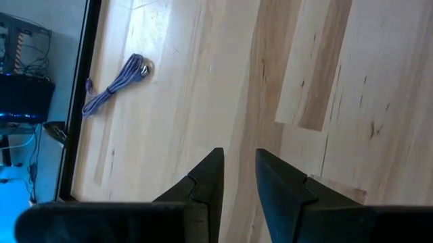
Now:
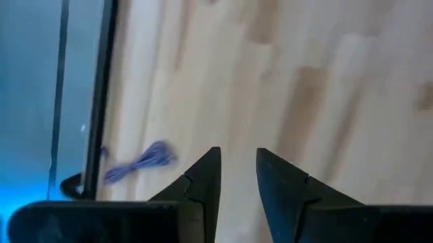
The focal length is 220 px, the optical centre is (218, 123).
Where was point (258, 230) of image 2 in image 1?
[241, 140]
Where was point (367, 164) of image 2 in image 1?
out of view
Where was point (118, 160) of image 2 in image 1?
[99, 91]
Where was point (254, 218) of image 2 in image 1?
[234, 123]
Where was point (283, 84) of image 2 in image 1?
out of view
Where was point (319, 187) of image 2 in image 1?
on the gripper
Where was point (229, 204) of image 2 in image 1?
[205, 110]
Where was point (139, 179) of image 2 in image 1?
[115, 107]
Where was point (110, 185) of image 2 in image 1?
[90, 122]
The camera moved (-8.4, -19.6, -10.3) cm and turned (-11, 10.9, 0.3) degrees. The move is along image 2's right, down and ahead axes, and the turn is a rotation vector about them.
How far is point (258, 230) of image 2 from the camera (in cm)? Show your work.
Same point in image 1: (241, 140)
Lens distortion: small
Without the rotation = (241, 140) rotated by (11, -10.9, -0.3) degrees = (199, 97)
Parallax in y = 97 - 230 = -133 px
Pixels from centre = 97 - 123 = -26 px
Depth = (focal length * move down - pixels from centre * move ahead) / parallax = (220 * (-19.6) - (-26) * (-10.3)) / (-133) = (-4312 - 267.8) / (-133) = -4579.8 / (-133) = 34.4 cm
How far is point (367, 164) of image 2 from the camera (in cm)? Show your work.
Same point in image 1: out of view, so can't triangulate
Estimated depth ~ 28.0 cm
